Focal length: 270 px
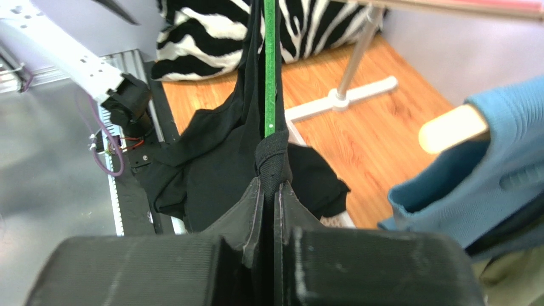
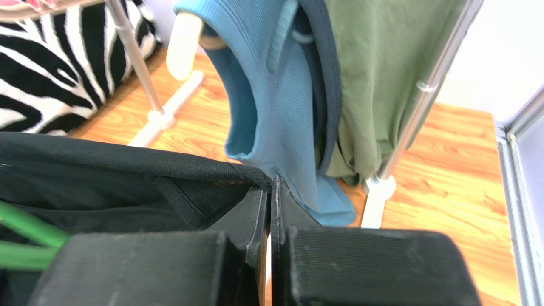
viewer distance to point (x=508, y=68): 22.8 inches
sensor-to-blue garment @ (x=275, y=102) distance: 11.0 inches
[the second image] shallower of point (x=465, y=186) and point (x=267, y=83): point (x=267, y=83)
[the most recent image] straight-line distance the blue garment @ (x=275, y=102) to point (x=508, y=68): 23.8 inches
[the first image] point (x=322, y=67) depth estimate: 31.7 inches
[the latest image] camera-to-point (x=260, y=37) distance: 8.4 inches
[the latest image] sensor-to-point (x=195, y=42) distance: 7.1 inches
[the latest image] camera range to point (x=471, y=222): 19.6 inches
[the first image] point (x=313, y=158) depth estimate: 18.7 inches
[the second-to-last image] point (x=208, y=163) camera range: 16.7 inches
